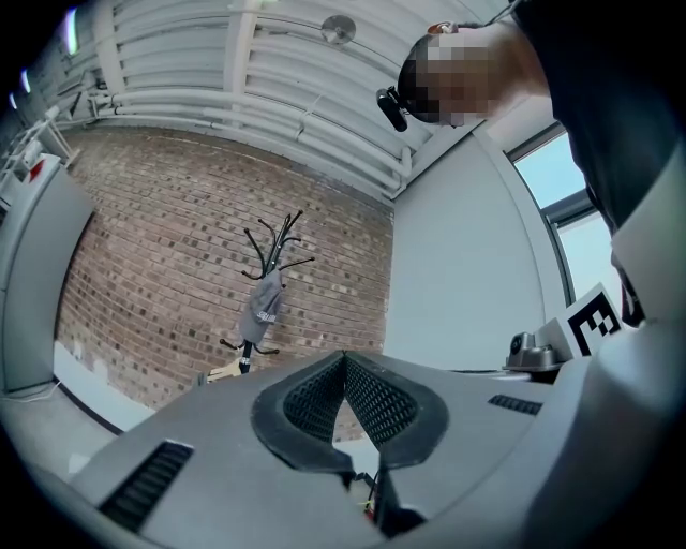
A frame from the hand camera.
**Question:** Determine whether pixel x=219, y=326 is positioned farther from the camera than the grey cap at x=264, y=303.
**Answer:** Yep.

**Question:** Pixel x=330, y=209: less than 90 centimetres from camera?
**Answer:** Nope.

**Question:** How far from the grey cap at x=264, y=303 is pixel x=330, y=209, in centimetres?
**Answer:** The distance from pixel x=330, y=209 to the grey cap at x=264, y=303 is 105.3 centimetres.

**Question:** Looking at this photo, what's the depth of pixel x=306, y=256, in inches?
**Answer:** From the viewpoint of this photo, pixel x=306, y=256 is 44.9 inches away.

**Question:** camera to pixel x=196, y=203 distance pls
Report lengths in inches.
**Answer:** The distance between the lens and pixel x=196, y=203 is 34.1 inches.

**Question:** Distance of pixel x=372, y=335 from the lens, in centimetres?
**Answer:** The distance between the lens and pixel x=372, y=335 is 121.2 centimetres.

